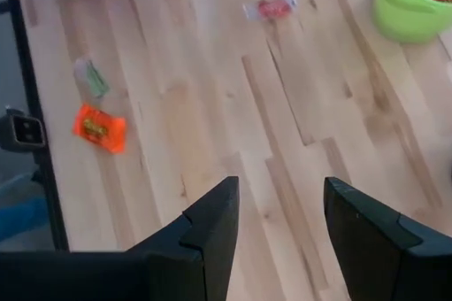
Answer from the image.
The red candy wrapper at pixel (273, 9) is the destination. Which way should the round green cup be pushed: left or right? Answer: Left.
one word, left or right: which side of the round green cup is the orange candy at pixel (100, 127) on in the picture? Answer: Left.
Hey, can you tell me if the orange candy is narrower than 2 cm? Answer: No.
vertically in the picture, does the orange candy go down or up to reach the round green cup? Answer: Up.
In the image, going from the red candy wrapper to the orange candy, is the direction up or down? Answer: Down.
